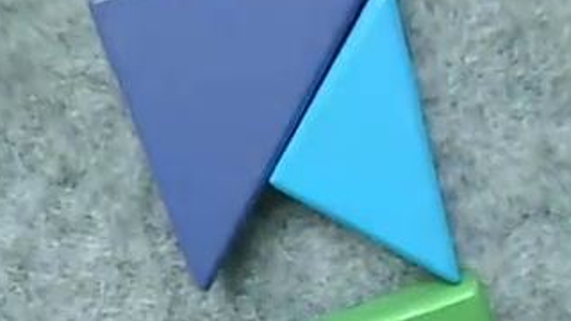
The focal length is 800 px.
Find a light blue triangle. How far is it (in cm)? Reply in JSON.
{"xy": [357, 159], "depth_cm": 11.9}
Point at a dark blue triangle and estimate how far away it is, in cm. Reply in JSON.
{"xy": [222, 47], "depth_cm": 11.4}
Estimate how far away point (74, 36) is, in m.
0.124
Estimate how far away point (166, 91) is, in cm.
11.7
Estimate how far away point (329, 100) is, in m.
0.116
